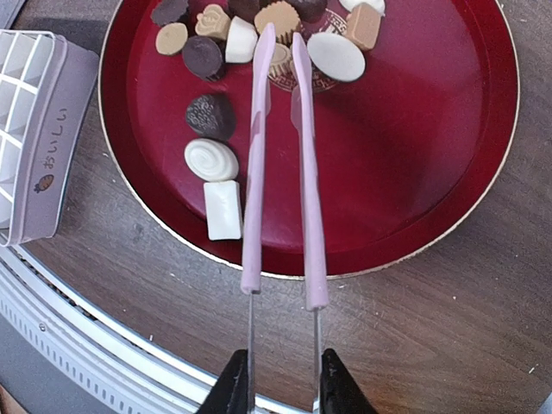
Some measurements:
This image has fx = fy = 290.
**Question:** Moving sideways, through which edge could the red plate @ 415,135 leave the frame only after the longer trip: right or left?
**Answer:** left

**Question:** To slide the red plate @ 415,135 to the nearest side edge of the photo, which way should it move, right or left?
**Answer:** right

